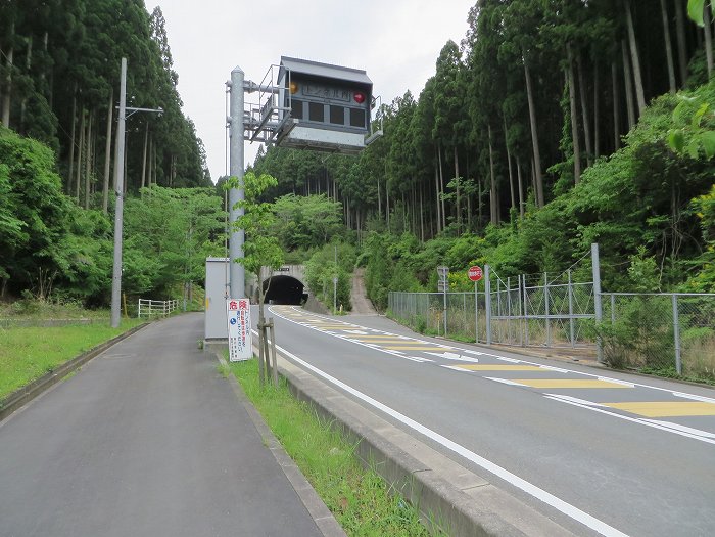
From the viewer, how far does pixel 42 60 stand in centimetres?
2658

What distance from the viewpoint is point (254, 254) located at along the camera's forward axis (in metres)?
8.82

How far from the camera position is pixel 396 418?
6.80 metres

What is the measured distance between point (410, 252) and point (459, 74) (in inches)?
666

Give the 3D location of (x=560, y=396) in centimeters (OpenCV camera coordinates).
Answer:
(337, 212, 842)

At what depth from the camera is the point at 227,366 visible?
1072 cm

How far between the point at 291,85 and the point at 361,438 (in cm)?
955

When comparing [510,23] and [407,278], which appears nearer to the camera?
[510,23]

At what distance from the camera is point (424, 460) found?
4031 millimetres

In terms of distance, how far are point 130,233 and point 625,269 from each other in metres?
33.0

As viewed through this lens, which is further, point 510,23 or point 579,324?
point 510,23

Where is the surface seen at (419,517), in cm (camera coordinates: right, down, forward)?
(42, 169, 345)

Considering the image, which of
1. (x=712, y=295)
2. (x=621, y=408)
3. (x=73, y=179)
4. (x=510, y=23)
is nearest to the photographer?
(x=621, y=408)

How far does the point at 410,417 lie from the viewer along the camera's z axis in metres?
6.89

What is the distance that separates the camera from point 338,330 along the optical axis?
23.5 m

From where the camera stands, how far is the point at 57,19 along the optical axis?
25156mm

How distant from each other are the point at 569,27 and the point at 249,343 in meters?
21.4

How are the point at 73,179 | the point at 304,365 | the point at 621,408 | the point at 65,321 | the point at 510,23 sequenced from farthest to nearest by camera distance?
1. the point at 73,179
2. the point at 510,23
3. the point at 65,321
4. the point at 304,365
5. the point at 621,408

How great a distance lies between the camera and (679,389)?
9375 mm

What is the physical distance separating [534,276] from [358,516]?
78.8 feet

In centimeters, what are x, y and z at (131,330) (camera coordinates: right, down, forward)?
(-960, 264, 2152)

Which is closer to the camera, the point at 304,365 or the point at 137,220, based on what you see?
the point at 304,365

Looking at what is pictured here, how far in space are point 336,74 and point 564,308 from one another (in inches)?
385
